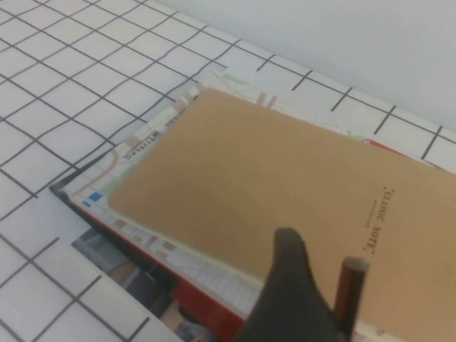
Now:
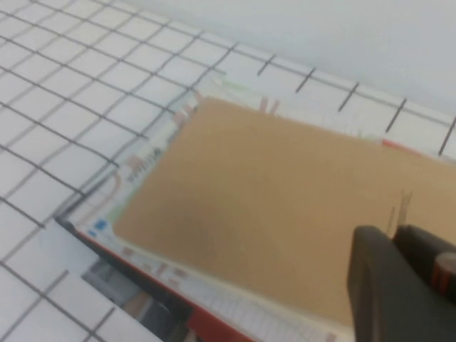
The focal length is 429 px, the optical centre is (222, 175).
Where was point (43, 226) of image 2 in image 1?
[36, 196]
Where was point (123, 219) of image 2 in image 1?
[118, 192]
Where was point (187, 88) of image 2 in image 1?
[188, 78]
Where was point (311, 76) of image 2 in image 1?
[307, 77]
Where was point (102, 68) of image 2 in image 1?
[105, 52]
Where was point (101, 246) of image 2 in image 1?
[93, 217]
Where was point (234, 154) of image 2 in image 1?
[229, 141]
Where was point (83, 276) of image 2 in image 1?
[73, 244]
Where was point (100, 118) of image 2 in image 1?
[100, 99]
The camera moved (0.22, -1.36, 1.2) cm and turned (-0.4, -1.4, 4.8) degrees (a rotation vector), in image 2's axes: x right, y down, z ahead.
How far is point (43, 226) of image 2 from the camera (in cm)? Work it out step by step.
In image 1: (36, 196)
Lens distortion: small
Corrected for the turn = (36, 196) rotated by (0.4, 1.4, -4.8) degrees = (51, 208)
Shift in y = 208 - 226 = -18 px
Pixels from centre = 208 - 175 = 33 px
Depth = (focal length * move down - pixels from centre * move ahead) / shift = (429 * (-1.36) - 33 * 1.2) / (-18) = (-583.44 - 39.6) / (-18) = -623.04 / (-18) = 34.6 cm
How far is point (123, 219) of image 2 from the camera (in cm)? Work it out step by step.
In image 1: (118, 192)
Lens distortion: small
Corrected for the turn = (118, 192) rotated by (0.4, 1.4, -4.8) degrees = (131, 197)
Shift in y = 197 - 219 = -22 px
Pixels from centre = 197 - 175 = 22 px
Depth = (focal length * move down - pixels from centre * move ahead) / shift = (429 * (-1.36) - 22 * 1.2) / (-22) = (-583.44 - 26.4) / (-22) = -609.84 / (-22) = 27.7 cm
